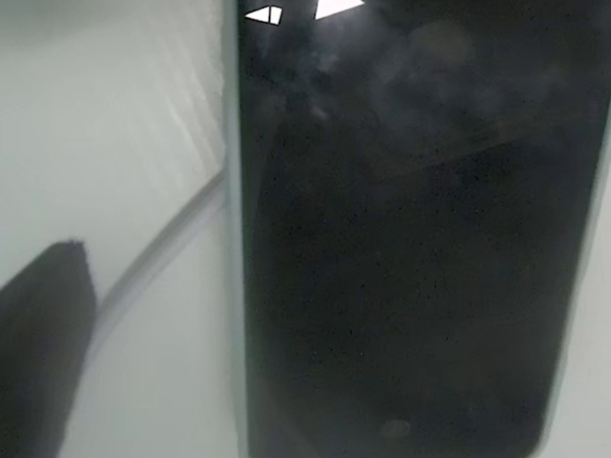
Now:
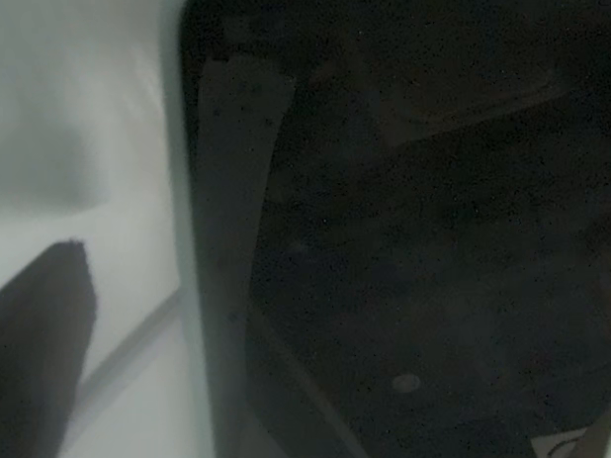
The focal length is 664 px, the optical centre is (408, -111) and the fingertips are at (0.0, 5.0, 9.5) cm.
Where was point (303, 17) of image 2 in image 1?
out of view
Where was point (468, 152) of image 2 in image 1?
[448, 33]
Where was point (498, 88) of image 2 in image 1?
out of view
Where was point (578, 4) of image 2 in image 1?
out of view
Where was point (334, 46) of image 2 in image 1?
out of view
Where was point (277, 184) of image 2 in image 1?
[303, 61]
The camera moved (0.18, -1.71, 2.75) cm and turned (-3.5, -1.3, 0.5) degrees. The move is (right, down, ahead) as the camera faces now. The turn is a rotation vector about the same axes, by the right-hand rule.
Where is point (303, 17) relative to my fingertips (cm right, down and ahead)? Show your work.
In image 1: out of view, so can't triangulate
Depth by eye ~ 8.1 cm
Right of the camera = (x - centre x) * depth / focal length = (303 - 408) * 8.1 / 664 = -1.3 cm
Down from the camera = (y - centre y) * depth / focal length = (17 - (-111)) * 8.1 / 664 = 1.6 cm
Offset = (right, down, depth) - fingertips = (-1.3, 1.6, 8.1) - (0.0, 5.0, 9.5) = (-1.3, -3.4, -1.4) cm
Is that point where the fingertips would close? no
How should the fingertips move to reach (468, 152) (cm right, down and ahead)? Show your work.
In image 1: (448, 33)
Lens distortion: small
With the camera's turn undone = (448, 33) rotated by (3.5, 1.3, -0.5) degrees = (464, -9)
Disparity in y = -9 - 152 = -161 px
Pixels from centre = -9 - (-111) = 102 px
Depth = (focal length * move down - pixels from centre * move ahead) / disparity = (664 * (-1.71) - 102 * 2.75) / (-161) = (-1135.44 - 280.5) / (-161) = -1415.94 / (-161) = 8.8 cm
Right of the camera ~ 0.8 cm
Down from the camera ~ 3.3 cm
Offset = (right, down, depth) - fingertips = (0.8, 3.3, 8.8) - (0.0, 5.0, 9.5) = (0.8, -1.7, -0.7) cm
Is that point where the fingertips would close? no
